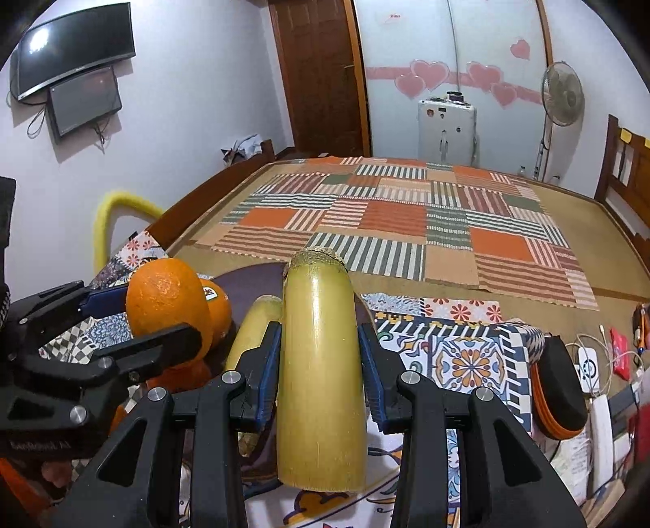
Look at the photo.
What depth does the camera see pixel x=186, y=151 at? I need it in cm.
roughly 136.3 cm
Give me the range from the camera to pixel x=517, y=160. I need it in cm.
roughly 132.3 cm
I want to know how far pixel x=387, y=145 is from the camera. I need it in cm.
roughly 174.4 cm
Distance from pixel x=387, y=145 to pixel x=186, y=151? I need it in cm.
roughly 147.7 cm
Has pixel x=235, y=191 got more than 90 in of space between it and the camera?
no
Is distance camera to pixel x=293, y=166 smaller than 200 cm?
yes
